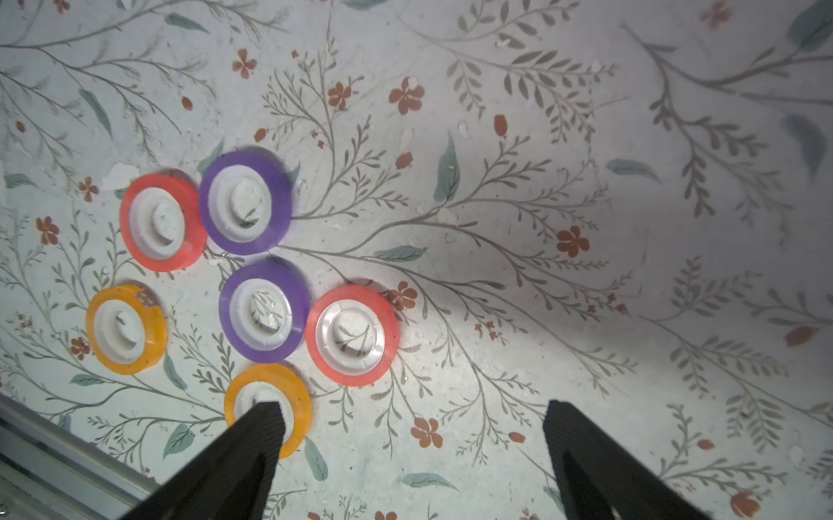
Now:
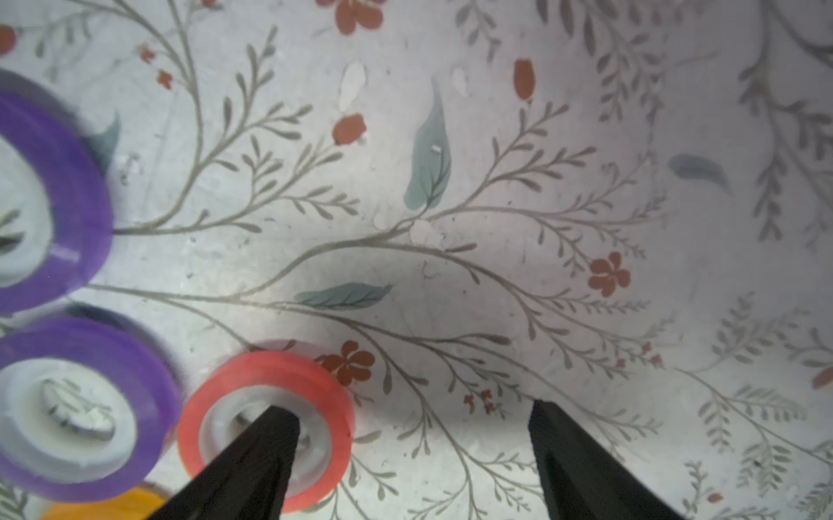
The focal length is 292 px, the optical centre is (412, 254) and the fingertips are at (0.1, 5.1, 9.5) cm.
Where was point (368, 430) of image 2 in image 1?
[413, 343]
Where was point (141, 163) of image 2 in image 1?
[307, 184]
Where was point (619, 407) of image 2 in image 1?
[595, 345]
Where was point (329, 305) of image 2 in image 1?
[391, 258]
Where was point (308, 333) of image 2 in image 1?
[380, 275]
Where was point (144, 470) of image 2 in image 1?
[292, 348]
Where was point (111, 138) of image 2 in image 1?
[295, 172]
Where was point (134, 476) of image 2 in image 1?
[285, 352]
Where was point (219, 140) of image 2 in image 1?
[341, 170]
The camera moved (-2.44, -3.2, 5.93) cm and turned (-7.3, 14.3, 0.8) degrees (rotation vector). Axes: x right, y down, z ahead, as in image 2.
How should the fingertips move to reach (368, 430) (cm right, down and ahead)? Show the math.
In image 1: (413, 343)
Lens distortion: small
With the camera's turn undone = (413, 343) rotated by (7.3, -14.3, -0.8) degrees = (341, 306)
Disparity in y = 306 − 430 = -124 px
Pixels from centre = 306 − 254 = 52 px
Depth = (focal length × move down − pixels from centre × move ahead) / disparity = (292 × (-3.2) − 52 × 5.93) / (-124) = (-934.4 − 308.36) / (-124) = -1242.76 / (-124) = 10.0 cm
Right of the camera ≈ -1.5 cm
Down from the camera ≈ 5.7 cm
From the fingertips = (right, down, depth) − fingertips = (-1.5, 5.7, 10.0) − (0.1, 5.1, 9.5) = (-1.6, 0.6, 0.5) cm
If I closed now, would that point be between the fingertips? yes
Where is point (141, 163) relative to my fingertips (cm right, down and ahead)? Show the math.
In image 1: (307, 184)
Lens distortion: small
With the camera's turn undone = (307, 184) rotated by (7.3, -14.3, -0.8) degrees = (206, 132)
Disparity in x = 206 − 141 = 65 px
Pixels from centre = 206 − 412 = -206 px
Depth = (focal length × move right − pixels from centre × move ahead) / disparity = (292 × (-2.44) − (-206) × 5.93) / 65 = (-712.48 − (-1221.58)) / 65 = 509.1 / 65 = 7.8 cm
Right of the camera = (x − centre x) × depth / focal length = (141 − 412) × 7.8 / 292 = -7.2 cm
Down from the camera = (y − centre y) × depth / focal length = (163 − 254) × 7.8 / 292 = -2.4 cm
From the fingertips = (right, down, depth) − fingertips = (-7.2, -2.4, 7.8) − (0.1, 5.1, 9.5) = (-7.3, -7.5, -1.7) cm
If I closed now, would that point be between the fingertips? no
